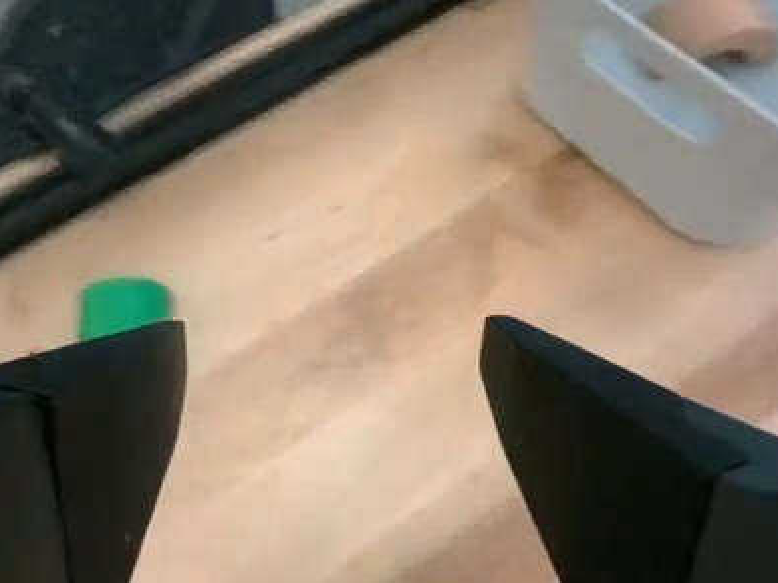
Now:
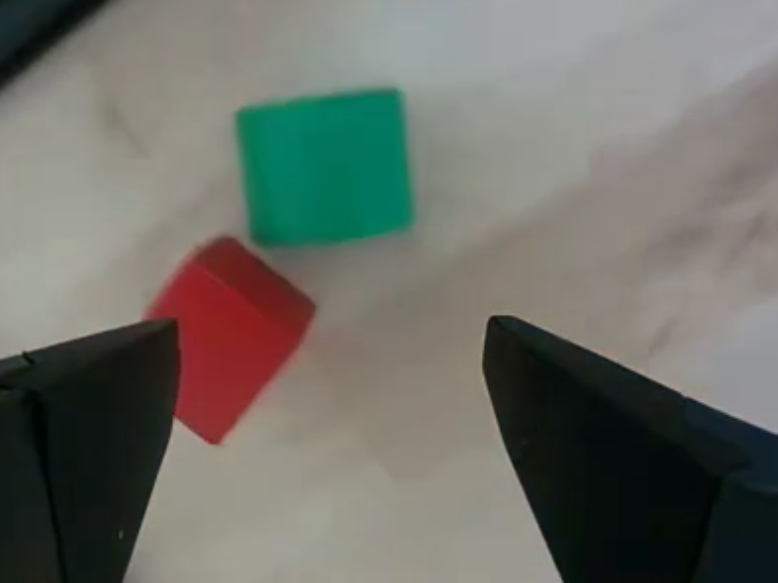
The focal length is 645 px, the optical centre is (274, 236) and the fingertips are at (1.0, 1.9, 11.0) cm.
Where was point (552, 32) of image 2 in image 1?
[245, 266]
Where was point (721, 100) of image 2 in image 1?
[327, 299]
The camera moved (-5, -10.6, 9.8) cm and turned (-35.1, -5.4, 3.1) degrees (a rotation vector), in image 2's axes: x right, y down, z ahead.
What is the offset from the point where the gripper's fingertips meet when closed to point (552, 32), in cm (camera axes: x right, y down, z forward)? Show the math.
In image 1: (245, 266)
Lens distortion: small
Corrected for the turn = (245, 266) rotated by (35.1, 5.4, -3.1) degrees = (298, -174)
Shift in x = 298 − 552 = -254 px
Pixels from centre = 298 − 274 = 24 px
Depth = (focal length × move right − pixels from centre × move ahead) / shift = (645 × (-5) − 24 × 9.8) / (-254) = (-3225 − 235.2) / (-254) = -3460.2 / (-254) = 13.6 cm
Right of the camera = (x − centre x) × depth / focal length = (552 − 274) × 13.6 / 645 = 5.9 cm
Down from the camera = (y − centre y) × depth / focal length = (32 − 236) × 13.6 / 645 = -4.3 cm
Offset = (right, down, depth) − fingertips = (5.9, -4.3, 13.6) − (1.0, 1.9, 11.0) = (4.9, -6.2, 2.6) cm
Would closing now pinch that exact spot? no
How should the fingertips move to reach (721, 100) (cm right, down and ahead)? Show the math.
In image 1: (327, 299)
Lens distortion: small
Corrected for the turn = (327, 299) rotated by (35.1, 5.4, -3.1) degrees = (395, -137)
Shift in x = 395 − 721 = -326 px
Pixels from centre = 395 − 274 = 121 px
Depth = (focal length × move right − pixels from centre × move ahead) / shift = (645 × (-5) − 121 × 9.8) / (-326) = (-3225 − 1185.8) / (-326) = -4410.8 / (-326) = 13.5 cm
Right of the camera ≈ 9.5 cm
Down from the camera ≈ -2.9 cm
Offset = (right, down, depth) − fingertips = (9.5, -2.9, 13.5) − (1.0, 1.9, 11.0) = (8.5, -4.8, 2.5) cm
Would closing now pinch that exact spot? no
